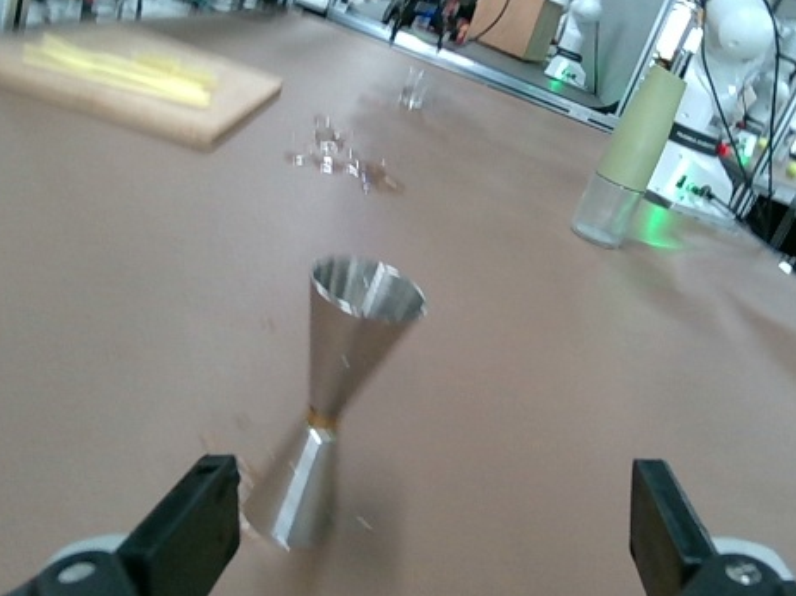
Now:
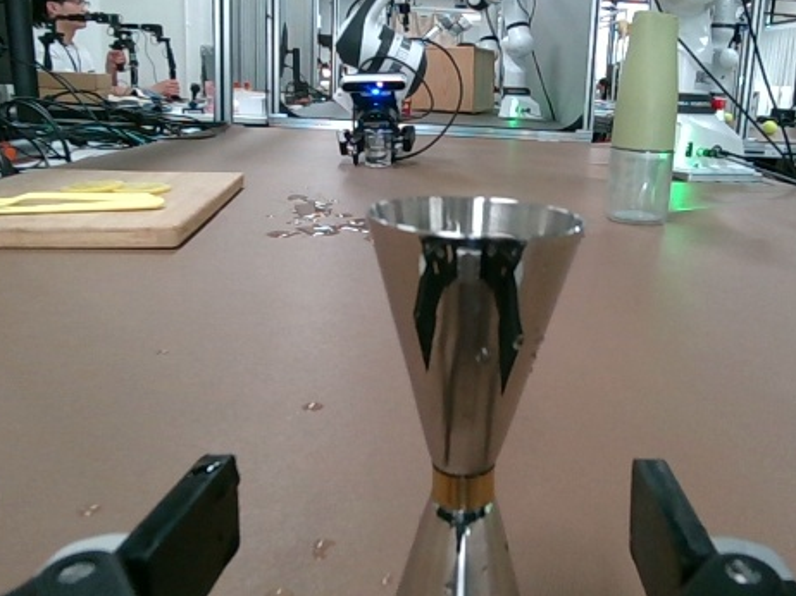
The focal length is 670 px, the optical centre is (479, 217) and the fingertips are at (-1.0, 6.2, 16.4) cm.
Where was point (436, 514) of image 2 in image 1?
[306, 427]
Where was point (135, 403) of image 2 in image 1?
[150, 284]
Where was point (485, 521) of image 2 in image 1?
[328, 440]
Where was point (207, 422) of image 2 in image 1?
[194, 313]
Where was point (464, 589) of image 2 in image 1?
[308, 475]
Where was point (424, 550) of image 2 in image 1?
[294, 444]
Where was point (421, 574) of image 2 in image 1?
[289, 456]
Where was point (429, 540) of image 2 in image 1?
[298, 439]
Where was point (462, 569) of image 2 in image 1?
[311, 463]
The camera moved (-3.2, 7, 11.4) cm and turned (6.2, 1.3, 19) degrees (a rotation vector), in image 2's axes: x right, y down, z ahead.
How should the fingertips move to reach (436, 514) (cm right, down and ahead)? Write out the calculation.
Match in image 1: (306, 427)
Lens distortion: small
Corrected for the turn = (306, 427) rotated by (-6.2, -1.3, -19) degrees = (376, 561)
Parallax in x = 376 − 436 = -60 px
Pixels from centre = 376 − 479 = -103 px
Depth = (focal length × move right − pixels from centre × move ahead) / parallax = (670 × (-3.2) − (-103) × 11.4) / (-60) = (-2144 − (-1174.2)) / (-60) = -969.8 / (-60) = 16.2 cm
Right of the camera = (x − centre x) × depth / focal length = (436 − 479) × 16.2 / 670 = -1.0 cm
Down from the camera = (y − centre y) × depth / focal length = (514 − 217) × 16.2 / 670 = 7.2 cm
From the fingertips = (right, down, depth) − fingertips = (-1.0, 7.2, 16.2) − (-1.0, 6.2, 16.4) = (0.0, 1.0, -0.2) cm
Is that point where the fingertips would close? yes
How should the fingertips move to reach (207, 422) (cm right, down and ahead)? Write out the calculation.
Match in image 1: (194, 313)
Lens distortion: small
Corrected for the turn = (194, 313) rotated by (-6.2, -1.3, -19) degrees = (228, 483)
Parallax in y = 483 − 422 = 61 px
Pixels from centre = 483 − 217 = 266 px
Depth = (focal length × move down − pixels from centre × move ahead) / parallax = (670 × 7 − 266 × 11.4) / 61 = (4690 − 3032.4) / 61 = 1657.6 / 61 = 27.2 cm
Right of the camera = (x − centre x) × depth / focal length = (207 − 479) × 27.2 / 670 = -11.0 cm
Down from the camera = (y − centre y) × depth / focal length = (422 − 217) × 27.2 / 670 = 8.3 cm
From the fingertips = (right, down, depth) − fingertips = (-11.0, 8.3, 27.2) − (-1.0, 6.2, 16.4) = (-10.0, 2.1, 10.8) cm
Is that point where the fingertips would close? no
